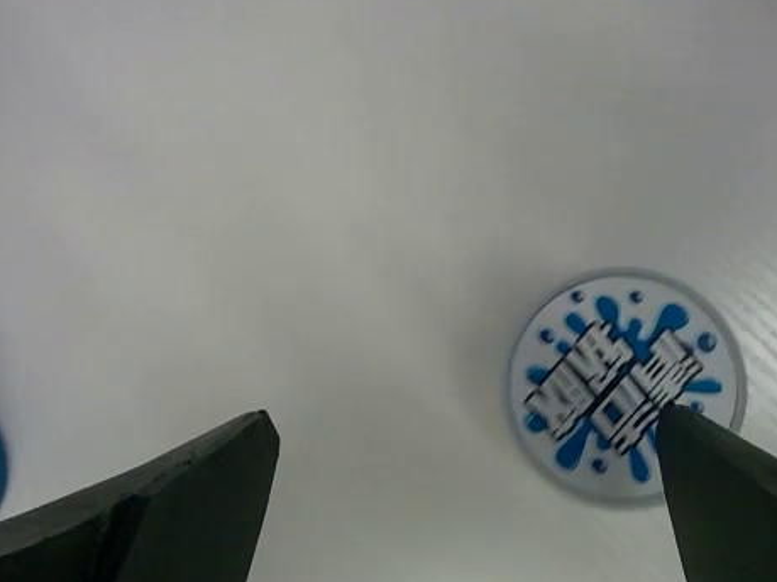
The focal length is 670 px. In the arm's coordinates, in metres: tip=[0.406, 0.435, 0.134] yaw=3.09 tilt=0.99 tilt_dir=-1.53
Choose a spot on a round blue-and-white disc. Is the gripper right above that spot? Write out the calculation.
Round blue-and-white disc: at (622, 388)
Going straight down, the gripper lands at: (514, 416)
Offset right in the image ≈ 0.036 m
Offset up in the image ≈ 0.009 m
Image right, in the arm's axes = (cos(yaw), sin(yaw)) = (cos(3.09), sin(3.09)) = (-0.999, 0.052)
Image up, in the arm's axes = (-sin(yaw), cos(yaw)) = (-0.052, -0.999)
Move = offset right × image right + offset up × image up = 0.036 × (-0.999, 0.052) + 0.009 × (-0.052, -0.999) = (-0.036, -0.007) m
Target = tip + move = (0.406, 0.435) + (-0.036, -0.007) = (0.370, 0.428) m
Length of the move = √((-0.036)² + (-0.007)²) = 0.037 m
Lined up (within 0.02 m)? 0.037 ≥ 0.02, so no
